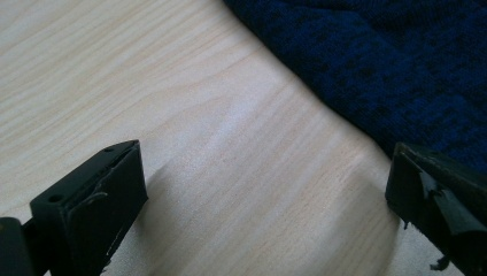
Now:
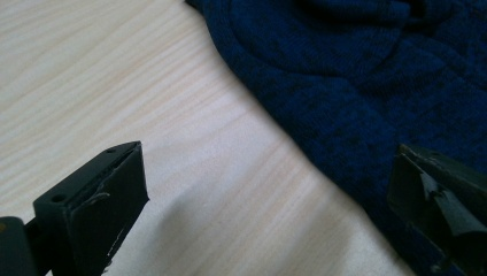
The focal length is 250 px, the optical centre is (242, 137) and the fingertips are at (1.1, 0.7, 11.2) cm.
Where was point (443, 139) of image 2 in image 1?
[466, 69]
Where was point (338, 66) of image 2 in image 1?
out of view
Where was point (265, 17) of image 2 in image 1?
out of view
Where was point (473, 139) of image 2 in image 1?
out of view
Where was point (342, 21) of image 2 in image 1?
out of view
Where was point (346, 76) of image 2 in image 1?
[357, 10]
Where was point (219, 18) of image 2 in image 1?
out of view
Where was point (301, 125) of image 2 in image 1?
[309, 59]
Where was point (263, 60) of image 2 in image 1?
out of view
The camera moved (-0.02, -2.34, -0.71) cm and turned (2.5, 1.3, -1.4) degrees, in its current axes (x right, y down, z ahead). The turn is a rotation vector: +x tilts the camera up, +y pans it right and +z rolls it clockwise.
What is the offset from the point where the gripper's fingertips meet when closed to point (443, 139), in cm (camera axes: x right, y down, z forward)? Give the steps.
Same point in image 1: (466, 69)
Lens distortion: small
Corrected for the turn = (466, 69) rotated by (-2.5, -1.3, 1.4) degrees = (455, 87)
Disparity in y = 87 − 139 = -52 px
Pixels from centre = 87 − 137 = -50 px
Depth = (focal length × move down − pixels from centre × move ahead) ÷ disparity = (250 × (-2.34) − (-50) × (-0.71)) ÷ (-52) = (-585 − 35.5) ÷ (-52) = -620.5 ÷ (-52) = 11.9 cm
Right of the camera = (x − centre x) × depth ÷ focal length = (443 − 242) × 11.9 ÷ 250 = 9.6 cm
Down from the camera = (y − centre y) × depth ÷ focal length = (139 − 137) × 11.9 ÷ 250 = 0.1 cm
Offset = (right, down, depth) − fingertips = (9.6, 0.1, 11.9) − (1.1, 0.7, 11.2) = (8.5, -0.6, 0.7) cm
If I closed now, would that point be between the fingertips? no
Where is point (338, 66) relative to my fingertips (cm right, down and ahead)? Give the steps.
Same point in image 1: out of view, so can't triangulate
Depth by eye ≈ 13.2 cm
Right of the camera = (x − centre x) × depth ÷ focal length = (338 − 242) × 13.2 ÷ 250 = 5.1 cm
Down from the camera = (y − centre y) × depth ÷ focal length = (66 − 137) × 13.2 ÷ 250 = -3.7 cm
Offset = (right, down, depth) − fingertips = (5.1, -3.7, 13.2) − (1.1, 0.7, 11.2) = (4.0, -4.4, 2.0) cm
If I closed now, would that point be between the fingertips? no
